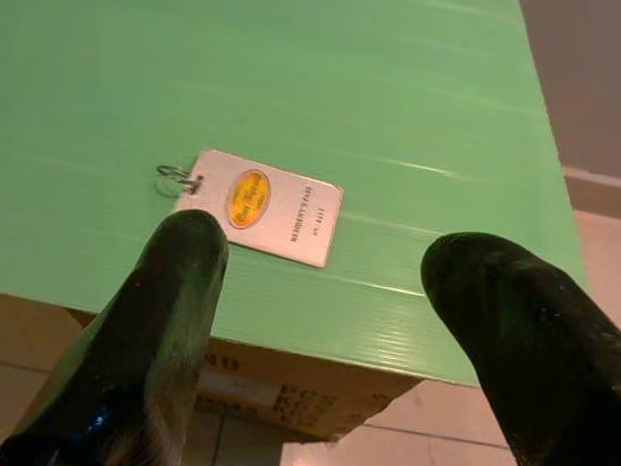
Q: Which one's further back, the surface at [376, 230] or the surface at [536, 331]?
A: the surface at [376, 230]
Q: Camera distance of the tag located at [261, 204]?
A: 21.5 centimetres
Q: Determine whether the surface at [234, 338] is located at a distance greater than 8 centimetres from the camera.
A: yes
Q: Estimate the camera's range to the surface at [16, 162].
A: 20.7 centimetres
Q: Compare the depth of the surface at [82, 82] and the surface at [361, 12]; which is closer to the camera?
A: the surface at [82, 82]
Q: How far do you reckon the surface at [234, 338] is from the tag located at [261, 204]?
A: 6.5 centimetres
